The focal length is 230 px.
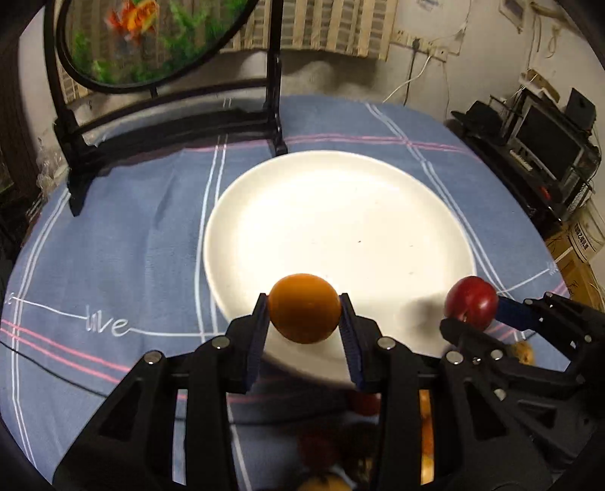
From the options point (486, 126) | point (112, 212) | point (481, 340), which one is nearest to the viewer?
point (481, 340)

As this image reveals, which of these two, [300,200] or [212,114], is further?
[212,114]

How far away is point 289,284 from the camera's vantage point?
0.101m

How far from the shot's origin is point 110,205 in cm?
23.0

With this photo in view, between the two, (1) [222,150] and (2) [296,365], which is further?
(1) [222,150]

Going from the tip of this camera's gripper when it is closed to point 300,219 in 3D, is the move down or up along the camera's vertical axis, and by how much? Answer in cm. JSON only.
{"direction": "up", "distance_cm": 5.5}

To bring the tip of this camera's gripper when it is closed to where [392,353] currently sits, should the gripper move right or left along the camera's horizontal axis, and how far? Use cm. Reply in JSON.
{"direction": "right", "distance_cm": 3.1}

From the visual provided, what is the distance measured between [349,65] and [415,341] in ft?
3.281

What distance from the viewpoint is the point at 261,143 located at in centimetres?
33.5

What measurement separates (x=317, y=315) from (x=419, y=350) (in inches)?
4.22

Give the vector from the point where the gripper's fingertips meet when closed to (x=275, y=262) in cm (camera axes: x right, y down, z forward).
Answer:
(-2.3, -1.5, 7.1)

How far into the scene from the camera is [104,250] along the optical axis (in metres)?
0.189

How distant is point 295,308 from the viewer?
3.77 inches

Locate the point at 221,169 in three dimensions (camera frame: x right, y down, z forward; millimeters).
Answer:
(-109, -95, 290)

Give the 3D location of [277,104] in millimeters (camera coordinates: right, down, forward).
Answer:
(-34, -188, 285)

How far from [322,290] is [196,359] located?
0.200 ft

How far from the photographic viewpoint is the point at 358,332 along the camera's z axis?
85 millimetres

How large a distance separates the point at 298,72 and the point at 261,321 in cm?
96.9

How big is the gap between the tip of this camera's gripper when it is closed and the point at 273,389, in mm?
75

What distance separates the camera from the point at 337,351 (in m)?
0.154

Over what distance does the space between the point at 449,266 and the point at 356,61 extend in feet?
3.065

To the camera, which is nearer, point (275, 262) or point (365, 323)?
point (365, 323)

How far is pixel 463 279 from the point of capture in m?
0.123

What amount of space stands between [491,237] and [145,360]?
0.361 metres

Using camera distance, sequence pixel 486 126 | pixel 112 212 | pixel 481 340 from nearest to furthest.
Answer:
1. pixel 481 340
2. pixel 112 212
3. pixel 486 126

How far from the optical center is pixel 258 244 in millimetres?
209

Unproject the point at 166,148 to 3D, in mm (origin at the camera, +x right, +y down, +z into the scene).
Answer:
(-222, -150, 314)
